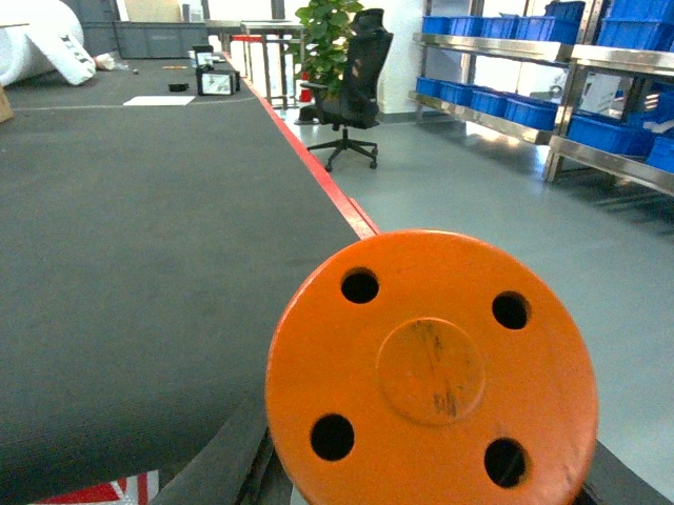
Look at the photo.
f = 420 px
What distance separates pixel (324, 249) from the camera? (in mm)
about 593 mm
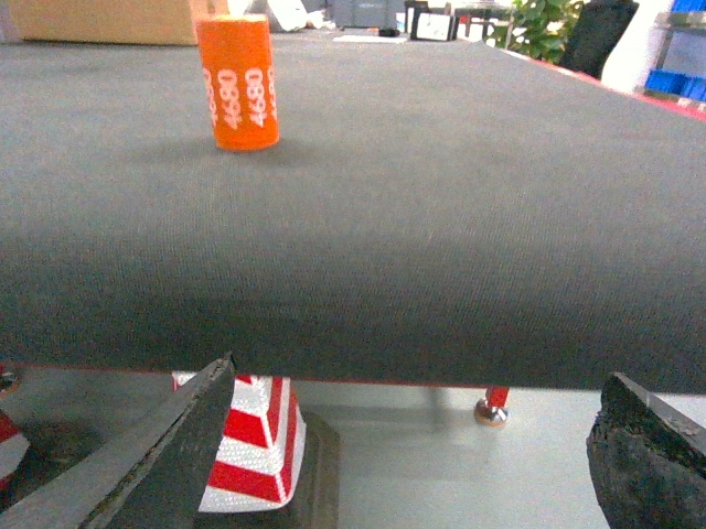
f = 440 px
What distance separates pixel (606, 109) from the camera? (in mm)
about 474 mm
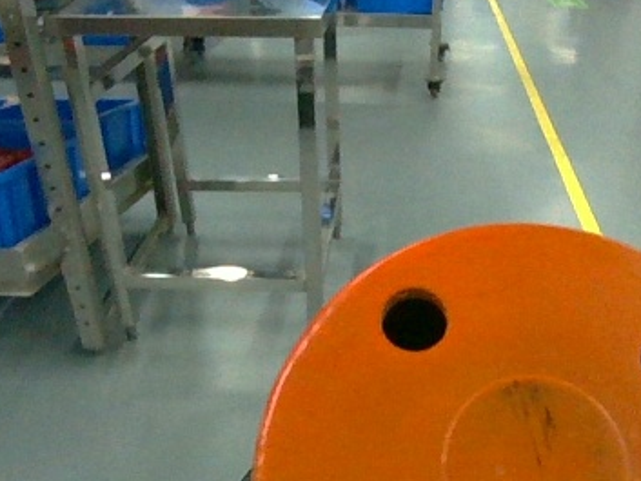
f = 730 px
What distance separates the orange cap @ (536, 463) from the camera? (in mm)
about 74 mm
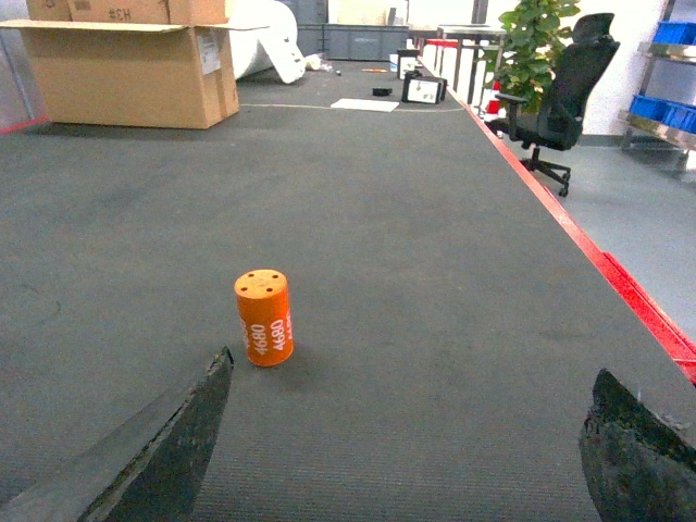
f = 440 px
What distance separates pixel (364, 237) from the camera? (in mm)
about 645 mm
